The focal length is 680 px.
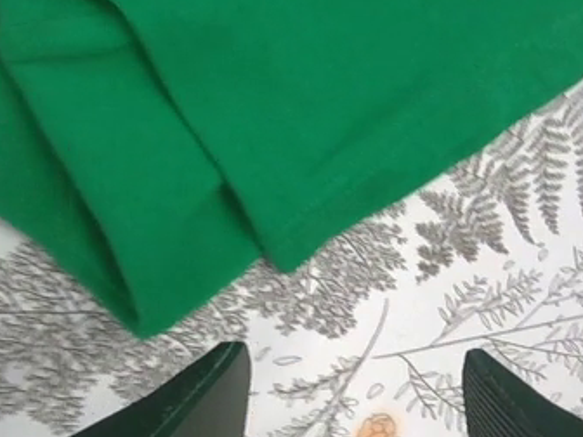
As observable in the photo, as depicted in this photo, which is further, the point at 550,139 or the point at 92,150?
the point at 550,139

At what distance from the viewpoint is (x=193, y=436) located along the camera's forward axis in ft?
0.33

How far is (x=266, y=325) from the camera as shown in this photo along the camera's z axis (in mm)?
226

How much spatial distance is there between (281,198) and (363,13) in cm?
6.0

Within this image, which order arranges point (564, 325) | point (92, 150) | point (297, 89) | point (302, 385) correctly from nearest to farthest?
point (92, 150) < point (297, 89) < point (302, 385) < point (564, 325)

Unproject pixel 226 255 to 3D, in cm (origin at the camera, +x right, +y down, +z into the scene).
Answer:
(-1.9, 1.1, 20.3)

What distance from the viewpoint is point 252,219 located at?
0.657ft

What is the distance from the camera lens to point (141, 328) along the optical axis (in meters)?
0.20

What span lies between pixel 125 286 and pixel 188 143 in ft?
0.14

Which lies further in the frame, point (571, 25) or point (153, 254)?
point (571, 25)

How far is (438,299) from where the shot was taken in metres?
0.25

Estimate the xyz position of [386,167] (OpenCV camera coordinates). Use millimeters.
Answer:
(31, -16, 221)

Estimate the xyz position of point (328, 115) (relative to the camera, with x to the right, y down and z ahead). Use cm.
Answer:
(1.2, -3.1, 20.8)

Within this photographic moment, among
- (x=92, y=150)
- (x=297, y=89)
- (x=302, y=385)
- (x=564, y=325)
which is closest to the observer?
(x=92, y=150)

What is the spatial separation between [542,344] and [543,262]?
1.42 inches

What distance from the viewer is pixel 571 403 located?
0.29 meters

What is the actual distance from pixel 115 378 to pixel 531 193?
164 mm

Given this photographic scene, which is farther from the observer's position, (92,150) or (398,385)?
(398,385)

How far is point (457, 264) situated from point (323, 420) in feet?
0.25

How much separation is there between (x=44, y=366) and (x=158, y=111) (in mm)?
82

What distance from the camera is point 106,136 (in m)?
0.18

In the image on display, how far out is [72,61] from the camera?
179 millimetres

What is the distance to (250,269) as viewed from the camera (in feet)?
0.72
